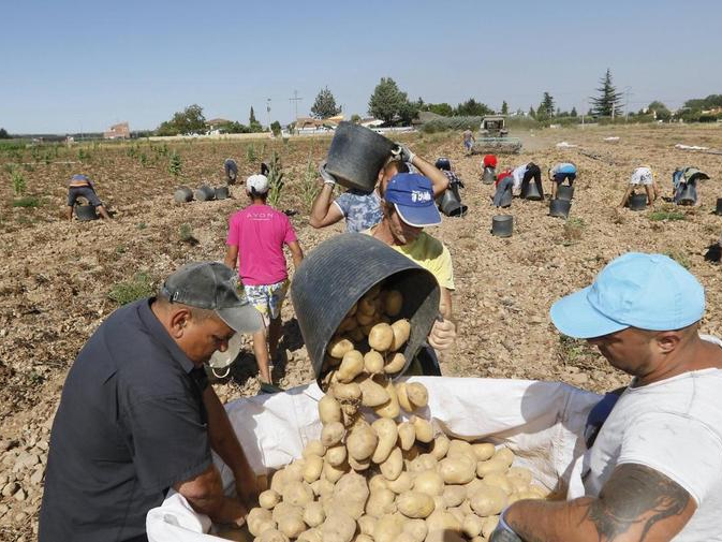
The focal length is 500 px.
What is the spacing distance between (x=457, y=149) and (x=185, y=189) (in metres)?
18.0

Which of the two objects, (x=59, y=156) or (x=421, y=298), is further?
(x=59, y=156)

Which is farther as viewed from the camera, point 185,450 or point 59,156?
point 59,156

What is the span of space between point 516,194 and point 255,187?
1036cm

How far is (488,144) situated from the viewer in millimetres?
23802

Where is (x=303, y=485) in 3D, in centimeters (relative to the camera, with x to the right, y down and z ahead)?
(-25, 94, 219)

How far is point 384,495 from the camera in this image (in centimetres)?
214

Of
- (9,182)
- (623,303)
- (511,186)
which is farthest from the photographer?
(9,182)

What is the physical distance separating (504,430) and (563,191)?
405 inches

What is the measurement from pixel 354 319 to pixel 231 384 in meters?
2.62

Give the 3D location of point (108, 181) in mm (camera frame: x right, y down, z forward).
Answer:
(-9054, -3199, 17805)

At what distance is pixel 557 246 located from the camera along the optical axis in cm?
837

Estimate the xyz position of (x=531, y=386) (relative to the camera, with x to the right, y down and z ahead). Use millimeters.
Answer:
(769, 523, 2272)

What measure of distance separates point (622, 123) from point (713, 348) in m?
66.1

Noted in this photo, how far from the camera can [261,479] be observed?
2334 mm

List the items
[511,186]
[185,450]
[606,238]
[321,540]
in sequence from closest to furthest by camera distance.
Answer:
[185,450]
[321,540]
[606,238]
[511,186]

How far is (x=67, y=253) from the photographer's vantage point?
812 cm

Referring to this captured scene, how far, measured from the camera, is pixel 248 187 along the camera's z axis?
4.35 m

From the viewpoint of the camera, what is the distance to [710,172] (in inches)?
624

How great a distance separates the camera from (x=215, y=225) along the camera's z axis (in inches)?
396

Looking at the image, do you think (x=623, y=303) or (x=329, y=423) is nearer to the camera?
(x=623, y=303)

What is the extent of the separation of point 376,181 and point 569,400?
1.85 metres

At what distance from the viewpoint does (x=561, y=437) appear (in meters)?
2.21
